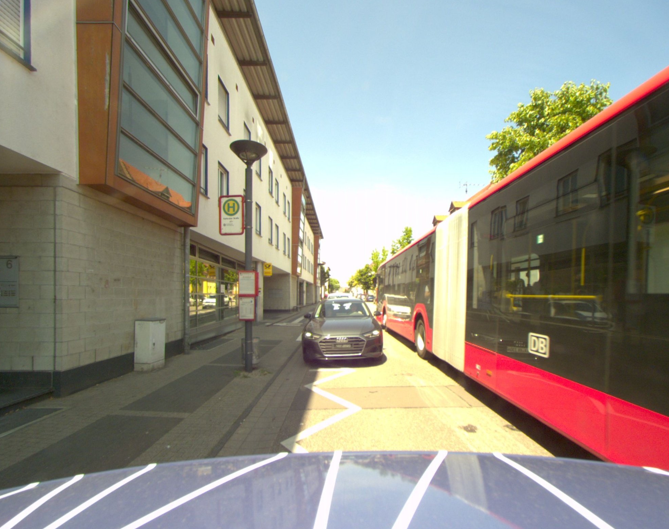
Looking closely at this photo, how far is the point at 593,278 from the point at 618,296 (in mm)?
2644

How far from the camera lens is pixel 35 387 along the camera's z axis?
4.17 m

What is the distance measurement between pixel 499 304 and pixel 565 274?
2806mm

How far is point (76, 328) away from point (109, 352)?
32.2 inches

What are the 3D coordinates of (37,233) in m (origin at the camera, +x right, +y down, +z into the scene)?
(-4.09, -0.41, 4.41)

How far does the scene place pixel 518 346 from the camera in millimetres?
3135

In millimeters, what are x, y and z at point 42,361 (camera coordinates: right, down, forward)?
(-4034, 1347, 4224)

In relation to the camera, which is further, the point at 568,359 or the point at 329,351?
the point at 329,351

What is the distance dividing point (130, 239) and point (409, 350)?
7.31 meters

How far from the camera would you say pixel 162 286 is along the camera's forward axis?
693cm

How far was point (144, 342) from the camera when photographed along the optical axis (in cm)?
575

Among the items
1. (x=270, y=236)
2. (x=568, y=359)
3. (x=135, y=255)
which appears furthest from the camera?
(x=270, y=236)

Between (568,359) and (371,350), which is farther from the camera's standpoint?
(371,350)

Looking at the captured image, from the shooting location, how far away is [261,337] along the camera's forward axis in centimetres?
1110

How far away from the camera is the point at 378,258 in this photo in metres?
45.6

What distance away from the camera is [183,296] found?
7490 millimetres

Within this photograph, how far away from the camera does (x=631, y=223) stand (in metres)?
2.05

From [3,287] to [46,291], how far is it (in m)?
0.58

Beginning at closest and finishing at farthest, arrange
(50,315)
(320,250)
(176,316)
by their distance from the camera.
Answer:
(50,315) → (176,316) → (320,250)

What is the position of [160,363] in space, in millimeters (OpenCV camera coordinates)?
(-3485, 2000, 6093)

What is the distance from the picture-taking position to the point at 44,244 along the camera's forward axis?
14.4 ft

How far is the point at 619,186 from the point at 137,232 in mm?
7045

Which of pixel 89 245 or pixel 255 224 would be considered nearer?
pixel 89 245
